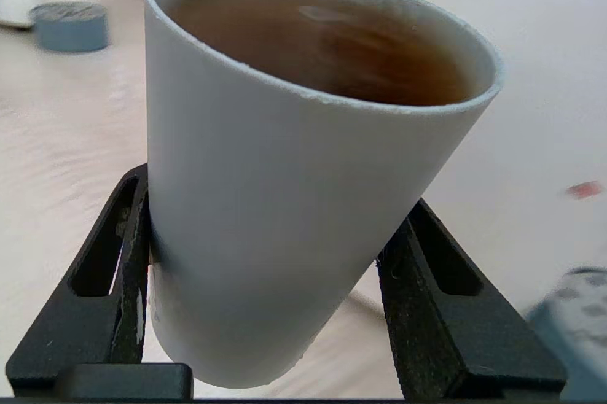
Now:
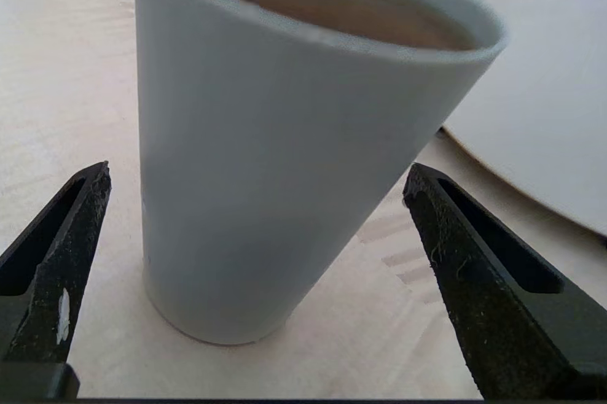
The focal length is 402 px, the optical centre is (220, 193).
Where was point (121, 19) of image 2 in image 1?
[50, 171]
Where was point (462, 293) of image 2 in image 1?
on the gripper
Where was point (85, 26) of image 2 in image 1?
[19, 185]
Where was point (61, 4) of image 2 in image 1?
[0, 165]
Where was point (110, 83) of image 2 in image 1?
[37, 242]
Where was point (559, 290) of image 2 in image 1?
on the gripper
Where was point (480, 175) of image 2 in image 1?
hidden
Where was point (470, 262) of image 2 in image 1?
on the gripper
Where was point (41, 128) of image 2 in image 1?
out of view
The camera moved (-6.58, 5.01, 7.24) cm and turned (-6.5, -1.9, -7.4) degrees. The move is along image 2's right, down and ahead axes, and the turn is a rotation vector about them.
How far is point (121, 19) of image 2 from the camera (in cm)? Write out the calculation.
Match in image 1: (50, 171)
Lens distortion: small
Corrected for the turn = (50, 171) rotated by (6.5, 1.9, 7.4) degrees = (70, 104)
Shift in y = 104 - 19 = 85 px
Pixels from centre = 104 - 193 = -89 px
Depth = (focal length × move down - pixels from centre × move ahead) / shift = (402 × 5.01 - (-89) × 7.24) / 85 = (2014.02 - (-644.36)) / 85 = 2658.38 / 85 = 31.3 cm
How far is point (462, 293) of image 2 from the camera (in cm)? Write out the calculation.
Match in image 1: it moves with the camera, so can't triangulate
Depth by eye ≈ 8.8 cm
